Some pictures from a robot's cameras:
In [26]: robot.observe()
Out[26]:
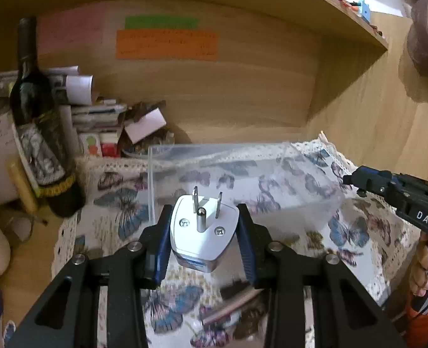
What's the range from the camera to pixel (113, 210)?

Approx. 25.3 cm.

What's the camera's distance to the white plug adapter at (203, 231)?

Approx. 9.8 cm.

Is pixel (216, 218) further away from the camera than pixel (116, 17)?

Nope.

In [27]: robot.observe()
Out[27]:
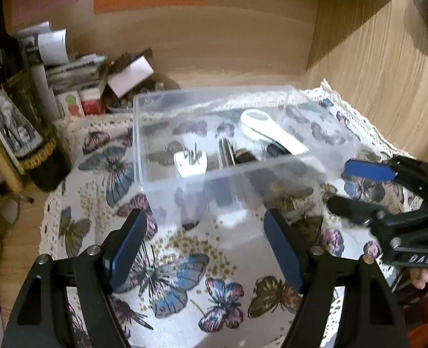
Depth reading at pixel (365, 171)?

Approx. 16.0 cm.

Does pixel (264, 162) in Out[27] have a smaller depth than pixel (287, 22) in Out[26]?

Yep.

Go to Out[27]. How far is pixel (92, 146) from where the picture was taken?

Approx. 24.5 cm.

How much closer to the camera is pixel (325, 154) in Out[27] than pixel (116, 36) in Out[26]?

8.2 cm.

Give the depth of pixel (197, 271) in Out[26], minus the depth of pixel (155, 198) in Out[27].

6.2 cm.

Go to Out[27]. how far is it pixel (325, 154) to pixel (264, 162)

Approx. 8.2 cm.

